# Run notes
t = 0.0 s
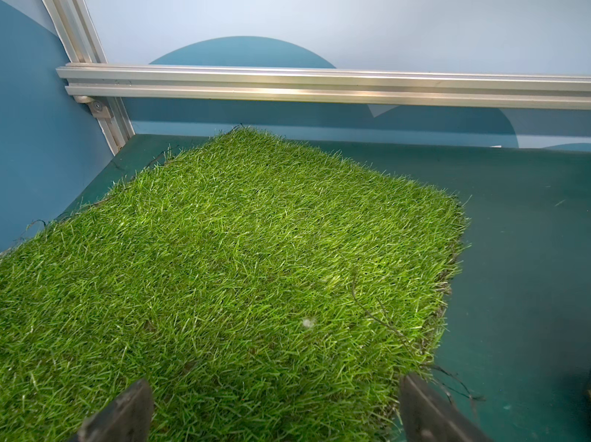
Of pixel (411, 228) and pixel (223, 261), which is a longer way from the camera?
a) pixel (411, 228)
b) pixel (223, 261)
a) pixel (411, 228)
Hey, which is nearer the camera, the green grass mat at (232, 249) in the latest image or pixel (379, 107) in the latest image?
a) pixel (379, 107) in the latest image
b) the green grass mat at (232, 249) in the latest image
b) the green grass mat at (232, 249) in the latest image
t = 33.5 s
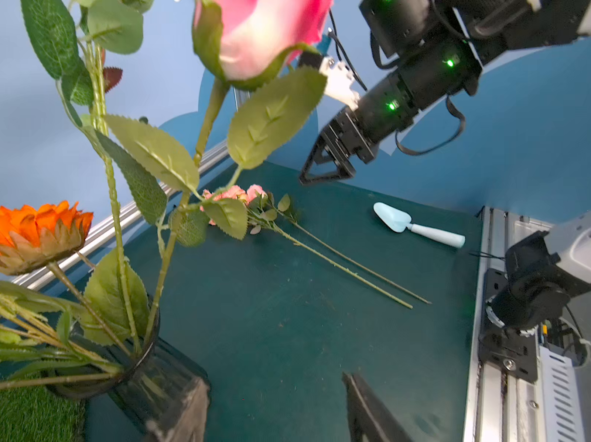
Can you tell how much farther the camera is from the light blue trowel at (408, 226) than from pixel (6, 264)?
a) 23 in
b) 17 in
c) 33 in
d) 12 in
b) 17 in
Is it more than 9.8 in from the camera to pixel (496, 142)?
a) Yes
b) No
a) Yes
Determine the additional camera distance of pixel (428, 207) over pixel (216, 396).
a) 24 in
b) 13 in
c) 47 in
b) 13 in
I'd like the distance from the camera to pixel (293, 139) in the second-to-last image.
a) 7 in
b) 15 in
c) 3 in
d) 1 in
b) 15 in
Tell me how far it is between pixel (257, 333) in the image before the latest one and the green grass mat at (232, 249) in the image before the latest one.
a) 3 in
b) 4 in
a) 3 in
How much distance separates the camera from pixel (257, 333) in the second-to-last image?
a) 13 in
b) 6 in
b) 6 in
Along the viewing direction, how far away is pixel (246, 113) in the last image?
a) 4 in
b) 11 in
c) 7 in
a) 4 in
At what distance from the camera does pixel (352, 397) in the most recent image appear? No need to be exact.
3 in.
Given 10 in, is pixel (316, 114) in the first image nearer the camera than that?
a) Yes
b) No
b) No
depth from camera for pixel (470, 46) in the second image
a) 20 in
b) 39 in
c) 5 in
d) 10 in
d) 10 in
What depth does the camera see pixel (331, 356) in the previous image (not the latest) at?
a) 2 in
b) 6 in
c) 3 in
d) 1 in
b) 6 in
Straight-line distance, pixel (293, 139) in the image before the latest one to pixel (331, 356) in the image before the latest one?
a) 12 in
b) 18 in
a) 12 in
